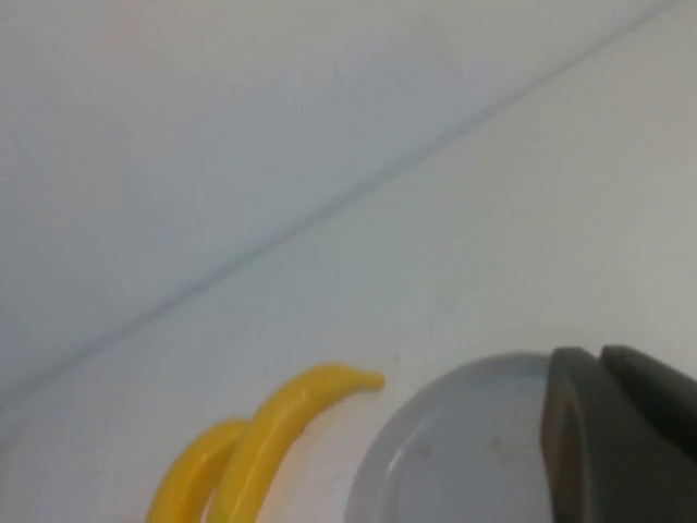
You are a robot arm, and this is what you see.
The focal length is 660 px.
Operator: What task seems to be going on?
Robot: The robot seems to be moving bananas to or from a plate.
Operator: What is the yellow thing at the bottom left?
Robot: Bananas
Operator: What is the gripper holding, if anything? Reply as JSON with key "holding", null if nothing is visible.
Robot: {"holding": null}
Operator: Quick one: the grey plate at (457,459) or the point at (124,451), which is farther out from the camera?
Robot: the point at (124,451)
Operator: camera to the point at (584,256) distance pls
Use inches. No need to be exact. Spell it out.
Robot: twenty inches
Operator: The point at (574,345) vs the bananas at (294,421), which is nearer the lens?
Robot: the point at (574,345)
